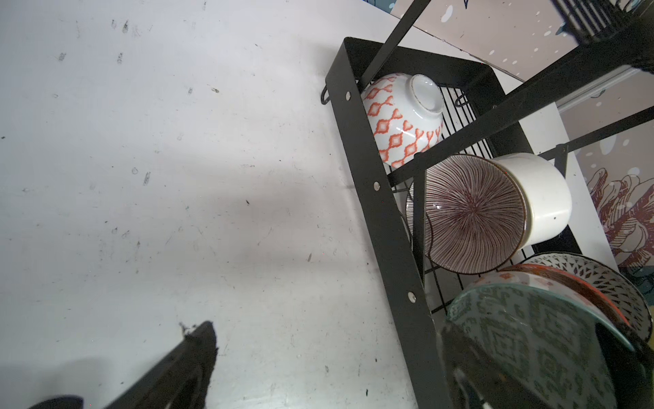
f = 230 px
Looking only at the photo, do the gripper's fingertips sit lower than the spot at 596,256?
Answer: yes
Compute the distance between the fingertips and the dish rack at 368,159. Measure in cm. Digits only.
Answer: 15.7
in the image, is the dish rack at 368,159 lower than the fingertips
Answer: no
